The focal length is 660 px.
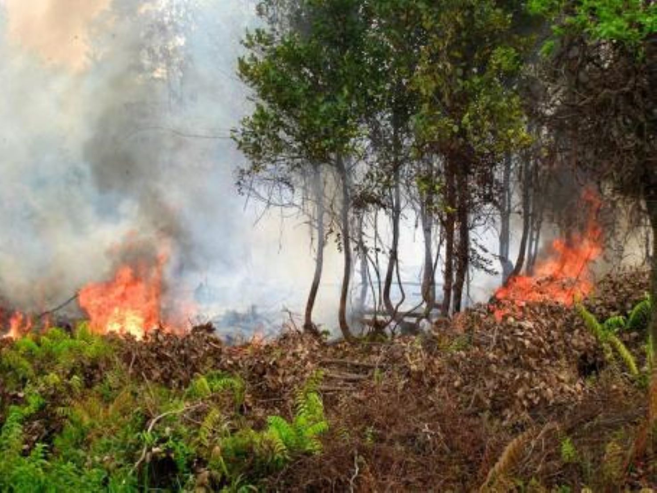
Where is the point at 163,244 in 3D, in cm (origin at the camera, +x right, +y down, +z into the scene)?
(-612, -9, 2456)

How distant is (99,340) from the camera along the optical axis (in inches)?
366

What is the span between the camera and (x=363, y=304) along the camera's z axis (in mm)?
23344

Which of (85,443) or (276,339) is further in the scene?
(276,339)

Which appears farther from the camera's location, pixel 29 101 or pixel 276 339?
pixel 29 101

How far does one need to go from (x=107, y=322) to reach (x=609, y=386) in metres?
11.7

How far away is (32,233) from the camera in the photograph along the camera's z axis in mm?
21153

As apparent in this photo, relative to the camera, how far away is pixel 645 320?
871cm

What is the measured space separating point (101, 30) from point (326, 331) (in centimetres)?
1888

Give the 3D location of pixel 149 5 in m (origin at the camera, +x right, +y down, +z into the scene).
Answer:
(-7.34, -9.88, 27.17)

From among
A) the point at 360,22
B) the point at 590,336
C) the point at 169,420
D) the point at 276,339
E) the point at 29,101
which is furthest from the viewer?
the point at 29,101

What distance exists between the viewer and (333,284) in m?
28.5

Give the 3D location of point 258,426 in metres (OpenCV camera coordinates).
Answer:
(-0.68, 1.76, 6.50)

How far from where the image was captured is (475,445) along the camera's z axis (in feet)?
18.2

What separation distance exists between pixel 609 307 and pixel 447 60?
5170 millimetres

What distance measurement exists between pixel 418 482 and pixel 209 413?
203cm

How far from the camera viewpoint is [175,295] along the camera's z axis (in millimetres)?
24154

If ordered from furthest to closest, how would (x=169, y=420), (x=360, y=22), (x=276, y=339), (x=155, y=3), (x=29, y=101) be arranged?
(x=155, y=3) → (x=29, y=101) → (x=360, y=22) → (x=276, y=339) → (x=169, y=420)

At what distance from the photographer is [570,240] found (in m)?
17.4

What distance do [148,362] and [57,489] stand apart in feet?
9.16

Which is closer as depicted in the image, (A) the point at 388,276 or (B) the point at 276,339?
(B) the point at 276,339

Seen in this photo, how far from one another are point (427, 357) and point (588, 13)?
425 centimetres

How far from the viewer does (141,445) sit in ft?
18.6
